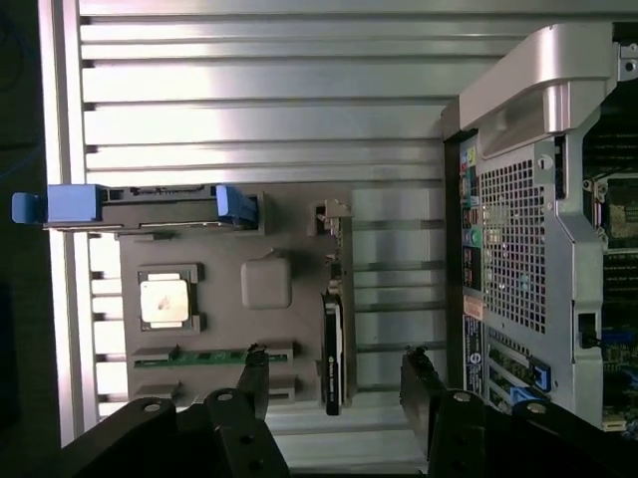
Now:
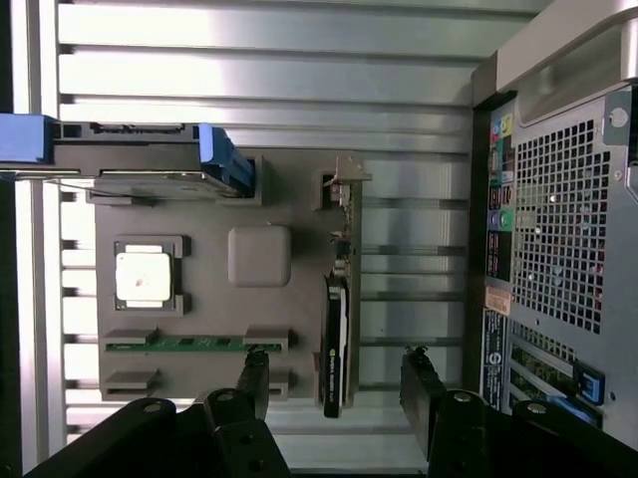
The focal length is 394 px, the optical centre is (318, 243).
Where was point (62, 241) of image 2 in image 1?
[91, 272]
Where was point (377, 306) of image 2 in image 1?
[370, 316]
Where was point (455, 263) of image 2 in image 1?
[436, 276]
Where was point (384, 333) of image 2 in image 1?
[377, 340]
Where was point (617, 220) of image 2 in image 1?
[552, 242]
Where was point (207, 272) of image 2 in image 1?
[220, 294]
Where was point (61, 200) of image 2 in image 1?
[89, 237]
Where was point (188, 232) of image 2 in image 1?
[202, 260]
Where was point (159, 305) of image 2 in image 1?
[179, 325]
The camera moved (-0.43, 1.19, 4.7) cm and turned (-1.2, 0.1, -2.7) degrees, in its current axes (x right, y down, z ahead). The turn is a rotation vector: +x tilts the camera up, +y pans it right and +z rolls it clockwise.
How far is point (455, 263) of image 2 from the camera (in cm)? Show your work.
Same point in image 1: (436, 276)
Lens distortion: small
Corrected for the turn = (436, 276) rotated by (1.2, -0.1, 2.7) degrees = (434, 273)
Parallax in x = 434 - 455 = -21 px
Pixels from centre = 434 - 318 = 116 px
Depth = (focal length * move right - pixels from centre * move ahead) / parallax = (394 * (-0.43) - 116 * 4.7) / (-21) = (-169.42 - 545.2) / (-21) = -714.62 / (-21) = 34.0 cm
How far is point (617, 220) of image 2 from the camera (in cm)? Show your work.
Same point in image 1: (552, 242)
Lens distortion: small
Corrected for the turn = (552, 242) rotated by (1.2, -0.1, 2.7) degrees = (551, 245)
Parallax in x = 551 - 617 = -66 px
Pixels from centre = 551 - 318 = 233 px
Depth = (focal length * move right - pixels from centre * move ahead) / parallax = (394 * (-0.43) - 233 * 4.7) / (-66) = (-169.42 - 1095.1) / (-66) = -1264.52 / (-66) = 19.2 cm
